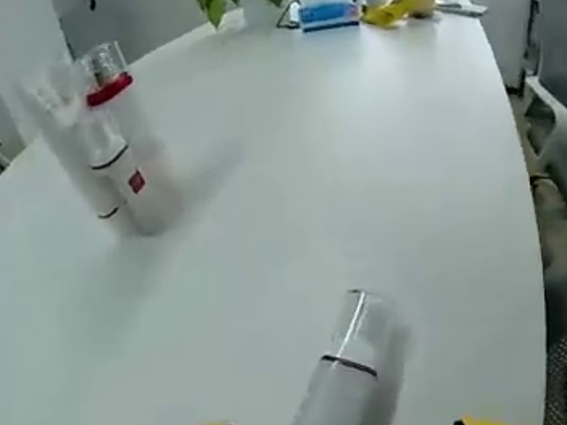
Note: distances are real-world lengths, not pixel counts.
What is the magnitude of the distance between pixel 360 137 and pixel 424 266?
6.54 inches

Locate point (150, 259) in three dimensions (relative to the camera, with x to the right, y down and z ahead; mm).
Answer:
(-111, 35, 265)

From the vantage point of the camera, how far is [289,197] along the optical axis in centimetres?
27.8

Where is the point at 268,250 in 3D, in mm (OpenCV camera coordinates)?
(-11, 27, 240)

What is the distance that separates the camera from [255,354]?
182 mm

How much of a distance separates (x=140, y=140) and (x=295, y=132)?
0.16 meters

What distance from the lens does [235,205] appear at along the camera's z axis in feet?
0.94

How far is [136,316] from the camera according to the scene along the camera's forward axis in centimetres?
22.5

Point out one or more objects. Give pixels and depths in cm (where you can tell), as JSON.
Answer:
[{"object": "white table", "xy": [292, 185], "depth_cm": 28.9}, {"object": "red band", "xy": [110, 86]}]

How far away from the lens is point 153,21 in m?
2.56

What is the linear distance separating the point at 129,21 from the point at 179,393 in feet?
11.12

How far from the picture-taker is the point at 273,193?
0.29m

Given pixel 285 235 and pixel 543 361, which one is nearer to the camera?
pixel 543 361

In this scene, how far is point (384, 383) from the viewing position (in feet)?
0.50

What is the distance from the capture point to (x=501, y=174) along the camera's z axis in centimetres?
24.6

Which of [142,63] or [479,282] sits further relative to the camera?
[142,63]

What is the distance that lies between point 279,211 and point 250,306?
8.6 cm

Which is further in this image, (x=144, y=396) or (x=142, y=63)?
(x=142, y=63)
